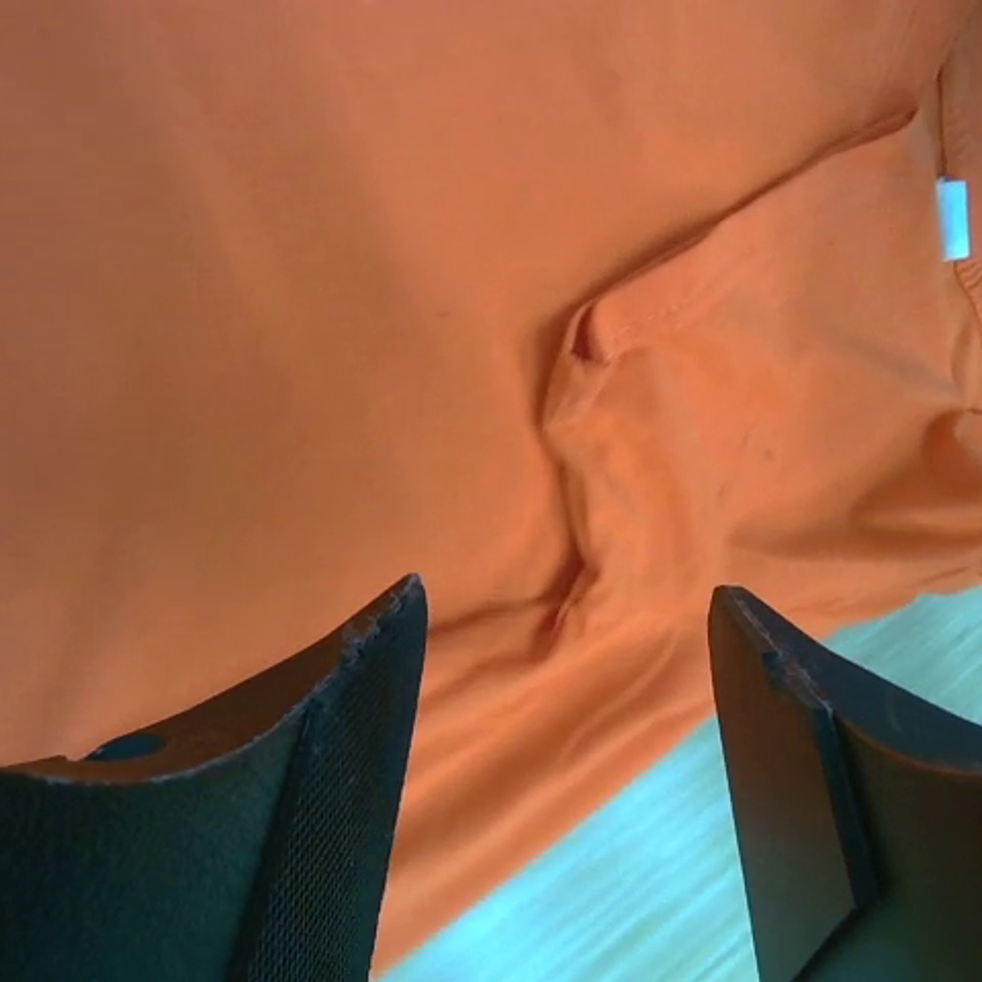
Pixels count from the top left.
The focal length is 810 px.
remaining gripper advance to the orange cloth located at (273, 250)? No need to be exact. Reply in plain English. Something like 7 centimetres.
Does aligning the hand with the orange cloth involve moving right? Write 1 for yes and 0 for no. 0
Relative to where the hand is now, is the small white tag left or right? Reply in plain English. Easy: right.
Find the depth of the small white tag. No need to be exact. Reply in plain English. I'd estimate 28 centimetres.
